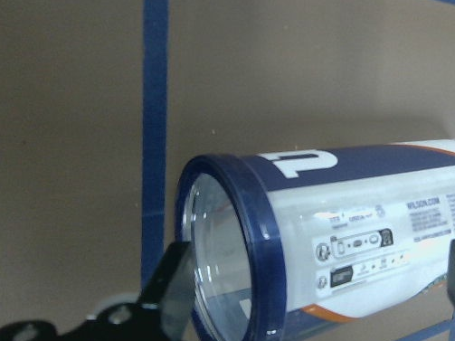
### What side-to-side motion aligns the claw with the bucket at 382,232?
22 millimetres right, approximately.

